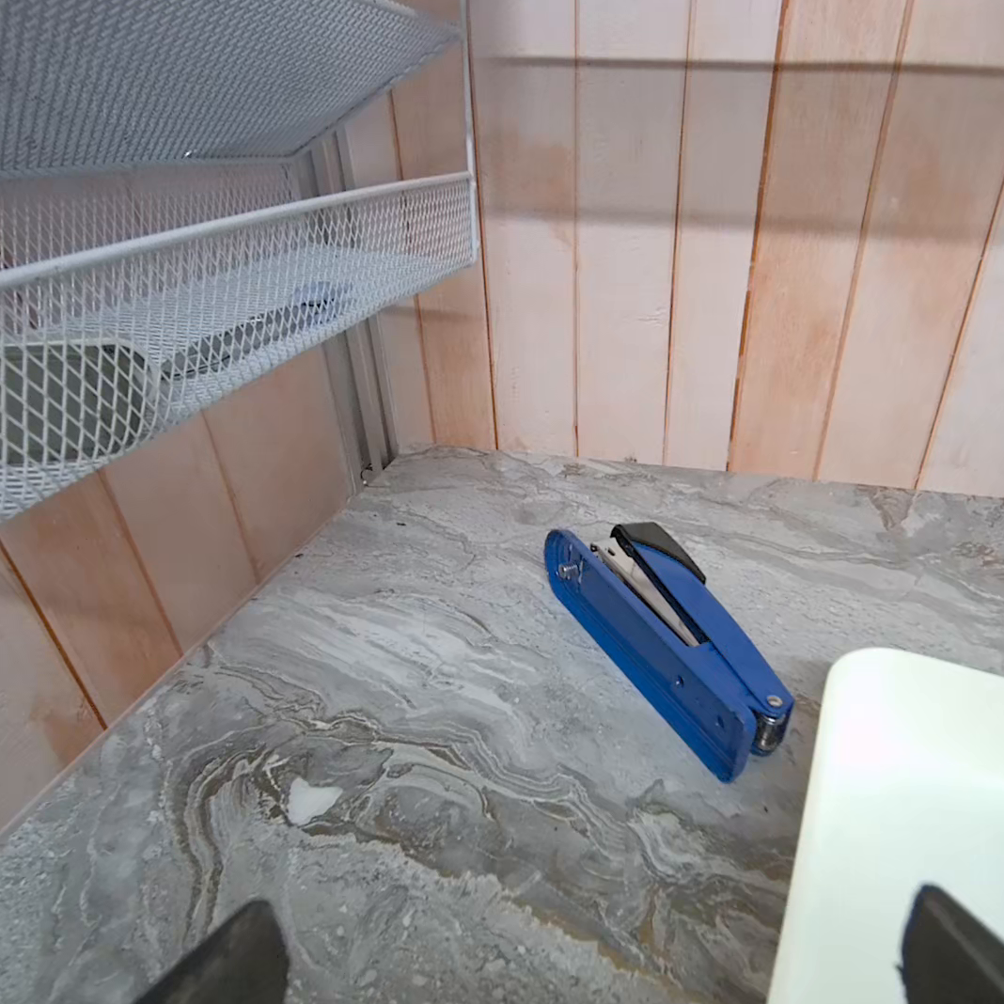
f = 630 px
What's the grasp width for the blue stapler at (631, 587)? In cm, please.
5.2
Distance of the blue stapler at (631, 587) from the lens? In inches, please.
12.0
